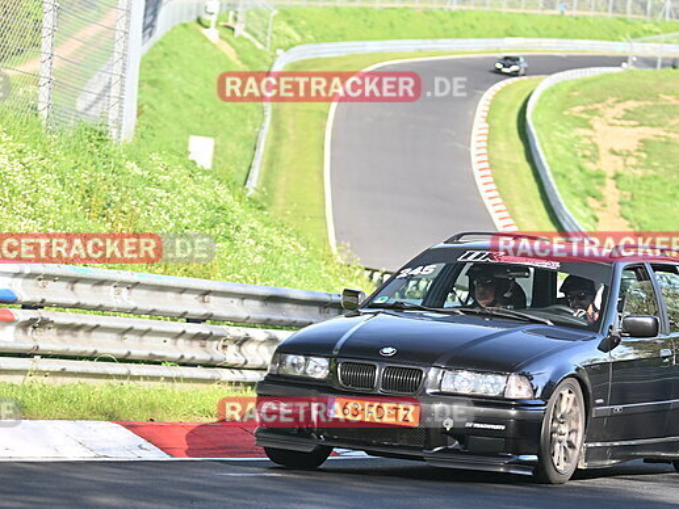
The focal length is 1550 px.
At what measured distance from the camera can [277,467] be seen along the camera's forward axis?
10.1m

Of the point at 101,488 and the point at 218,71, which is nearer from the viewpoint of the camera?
the point at 101,488

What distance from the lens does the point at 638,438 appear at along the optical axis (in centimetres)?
1095

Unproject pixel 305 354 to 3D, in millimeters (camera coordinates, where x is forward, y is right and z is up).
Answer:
(9859, -217, -640)

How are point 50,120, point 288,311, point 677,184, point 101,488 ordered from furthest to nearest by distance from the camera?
point 677,184
point 50,120
point 288,311
point 101,488

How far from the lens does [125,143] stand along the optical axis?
19494 millimetres

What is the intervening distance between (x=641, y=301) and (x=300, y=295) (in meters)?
3.50

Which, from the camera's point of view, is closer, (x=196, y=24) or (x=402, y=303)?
(x=402, y=303)

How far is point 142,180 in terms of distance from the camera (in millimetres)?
18703

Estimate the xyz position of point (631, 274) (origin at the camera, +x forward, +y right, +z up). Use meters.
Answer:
(11.50, 2.17, -0.15)

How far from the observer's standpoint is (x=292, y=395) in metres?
9.79

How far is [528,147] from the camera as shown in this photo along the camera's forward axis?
183 feet

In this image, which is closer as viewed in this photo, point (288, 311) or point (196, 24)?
point (288, 311)

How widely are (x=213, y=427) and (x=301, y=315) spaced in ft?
8.41

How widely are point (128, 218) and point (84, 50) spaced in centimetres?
247

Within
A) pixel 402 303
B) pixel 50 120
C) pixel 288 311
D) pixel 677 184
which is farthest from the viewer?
pixel 677 184

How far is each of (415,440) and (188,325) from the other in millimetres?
3541

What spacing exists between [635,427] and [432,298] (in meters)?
1.69

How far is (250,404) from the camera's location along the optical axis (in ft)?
40.4

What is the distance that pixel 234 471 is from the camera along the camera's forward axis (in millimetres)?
9452

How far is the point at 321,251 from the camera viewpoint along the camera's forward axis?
27444mm

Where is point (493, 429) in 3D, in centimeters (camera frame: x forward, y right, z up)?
(940, 93, -107)

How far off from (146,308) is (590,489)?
404 cm
